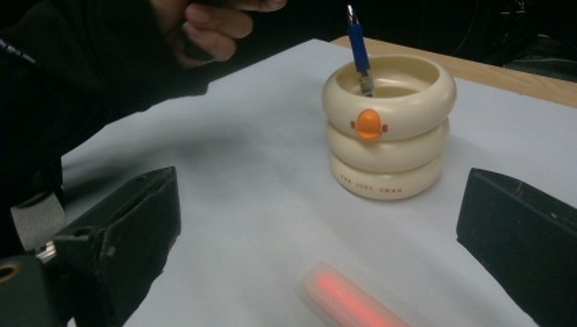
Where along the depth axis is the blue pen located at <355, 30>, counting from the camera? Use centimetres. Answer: About 23.7 cm from the camera.
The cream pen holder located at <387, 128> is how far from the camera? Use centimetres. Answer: Maybe 20.6 cm.
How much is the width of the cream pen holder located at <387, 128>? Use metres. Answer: 0.097 m wide.
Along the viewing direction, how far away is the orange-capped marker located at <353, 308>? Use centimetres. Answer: Maybe 18.5 cm.
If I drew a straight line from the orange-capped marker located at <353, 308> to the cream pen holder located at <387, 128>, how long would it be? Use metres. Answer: About 0.120 m.
